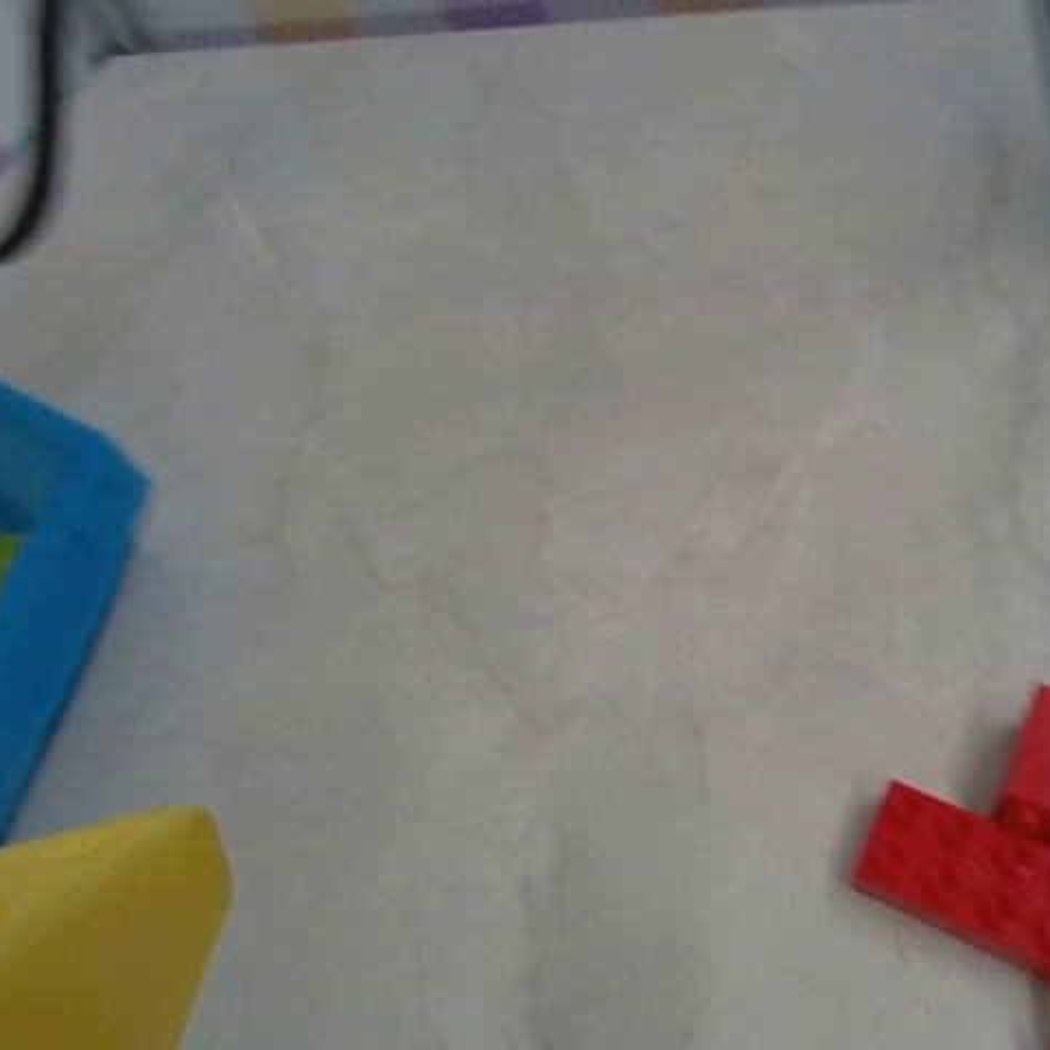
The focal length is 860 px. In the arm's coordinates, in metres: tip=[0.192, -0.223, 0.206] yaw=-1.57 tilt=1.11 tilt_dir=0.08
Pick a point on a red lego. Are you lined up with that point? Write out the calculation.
Red lego: pixel (937, 862)
Going straight down, the gripper lands at: (745, 1049)
Gap right in the image ≈ 0.059 m
Gap up in the image ≈ 0.044 m
Image right, in the arm's axes = (cos(yaw), sin(yaw)) = (cos(-1.57), sin(-1.57)) = (0.001, -1.000)
Image up, in the arm's axes = (-sin(yaw), cos(yaw)) = (1.000, 0.001)
Move = gap right × image right + gap up × image up = 0.059 × (0.001, -1.000) + 0.044 × (1.000, 0.001) = (0.044, -0.059) m
Goal = tip + move = (0.192, -0.223) + (0.044, -0.059) = (0.236, -0.282) m
Distance to move = √(0.044² + (-0.059)²) = 0.074 m
Lined up (within 0.02 m)? 0.074 ≥ 0.02, so no
